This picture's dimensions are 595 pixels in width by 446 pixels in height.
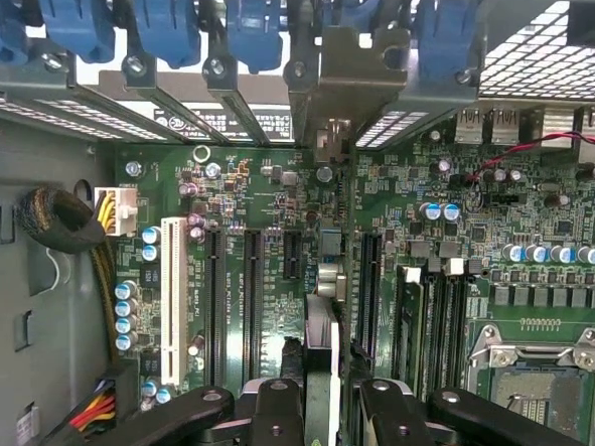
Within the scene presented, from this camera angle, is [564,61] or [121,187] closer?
[564,61]

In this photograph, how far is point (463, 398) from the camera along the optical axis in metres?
0.099

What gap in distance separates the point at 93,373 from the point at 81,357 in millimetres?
16

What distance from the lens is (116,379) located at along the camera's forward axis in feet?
0.637

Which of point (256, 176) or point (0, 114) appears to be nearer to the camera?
point (0, 114)

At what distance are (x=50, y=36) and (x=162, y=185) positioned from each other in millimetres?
124

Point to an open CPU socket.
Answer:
[532, 389]

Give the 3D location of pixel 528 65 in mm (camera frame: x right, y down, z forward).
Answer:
(76, -52, 129)

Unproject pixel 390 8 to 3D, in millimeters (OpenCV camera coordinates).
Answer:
(20, -47, 88)

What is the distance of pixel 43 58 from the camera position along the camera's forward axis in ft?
0.317

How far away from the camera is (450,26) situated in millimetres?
82

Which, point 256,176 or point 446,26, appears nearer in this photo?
point 446,26

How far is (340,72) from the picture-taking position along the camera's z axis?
0.096 m

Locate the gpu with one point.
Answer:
[321,333]

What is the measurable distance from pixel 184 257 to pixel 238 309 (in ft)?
0.130

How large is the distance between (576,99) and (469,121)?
43 millimetres

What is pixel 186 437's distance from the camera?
3.51 inches

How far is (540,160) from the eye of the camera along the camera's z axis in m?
0.205

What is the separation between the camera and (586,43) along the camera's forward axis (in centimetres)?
8.1
